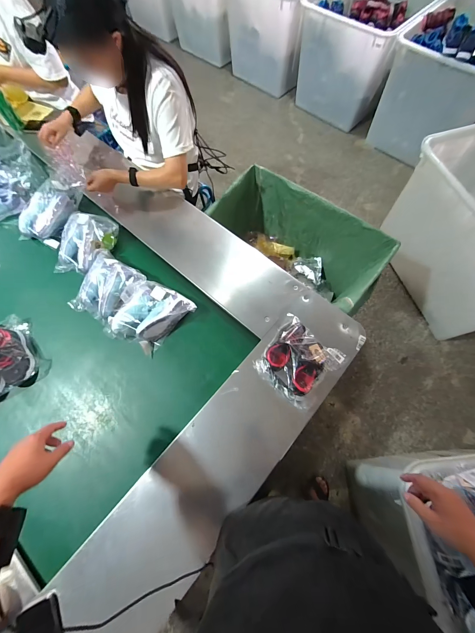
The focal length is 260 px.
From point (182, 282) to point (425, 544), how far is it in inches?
39.17

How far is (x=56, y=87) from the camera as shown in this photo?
1195 mm

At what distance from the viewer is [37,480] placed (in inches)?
16.13

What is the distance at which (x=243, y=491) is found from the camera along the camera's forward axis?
672 millimetres

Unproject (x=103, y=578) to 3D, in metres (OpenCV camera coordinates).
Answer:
(-0.298, 0.582, 0.571)

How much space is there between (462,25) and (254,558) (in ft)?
7.85

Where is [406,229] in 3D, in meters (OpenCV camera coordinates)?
(0.981, -0.505, 1.495)

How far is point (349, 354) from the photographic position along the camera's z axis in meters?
0.78

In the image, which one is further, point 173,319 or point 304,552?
point 173,319

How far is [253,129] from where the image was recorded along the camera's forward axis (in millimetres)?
2159

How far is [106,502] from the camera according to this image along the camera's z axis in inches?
26.07

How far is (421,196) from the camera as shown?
1.32 m

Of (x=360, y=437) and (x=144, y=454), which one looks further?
(x=360, y=437)

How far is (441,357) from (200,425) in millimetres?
1501

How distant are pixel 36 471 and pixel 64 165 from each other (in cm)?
114.5

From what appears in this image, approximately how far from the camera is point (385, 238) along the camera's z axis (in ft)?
3.32

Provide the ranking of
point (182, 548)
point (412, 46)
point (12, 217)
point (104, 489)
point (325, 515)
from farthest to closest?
point (412, 46), point (12, 217), point (104, 489), point (182, 548), point (325, 515)

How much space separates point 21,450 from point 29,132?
1.44 meters

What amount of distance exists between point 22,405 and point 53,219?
0.63 meters

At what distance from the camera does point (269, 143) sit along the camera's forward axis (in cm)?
211.9

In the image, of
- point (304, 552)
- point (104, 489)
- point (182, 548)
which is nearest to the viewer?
point (304, 552)

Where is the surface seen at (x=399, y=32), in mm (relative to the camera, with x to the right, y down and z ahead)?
(983, -1718, 1556)

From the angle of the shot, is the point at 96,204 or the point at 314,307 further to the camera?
the point at 96,204
